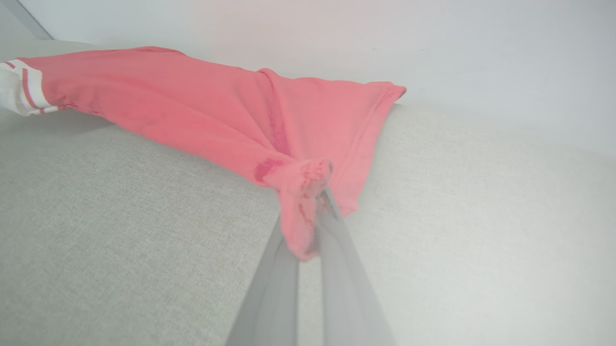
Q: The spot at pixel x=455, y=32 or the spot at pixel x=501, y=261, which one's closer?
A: the spot at pixel x=501, y=261
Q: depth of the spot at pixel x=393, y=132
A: 217 mm
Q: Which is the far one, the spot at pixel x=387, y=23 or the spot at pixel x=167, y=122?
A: the spot at pixel x=387, y=23
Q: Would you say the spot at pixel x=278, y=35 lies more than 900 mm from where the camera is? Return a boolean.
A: false
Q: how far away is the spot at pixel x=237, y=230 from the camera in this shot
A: 161 mm
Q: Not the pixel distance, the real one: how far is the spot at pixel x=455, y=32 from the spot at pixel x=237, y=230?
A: 350 mm
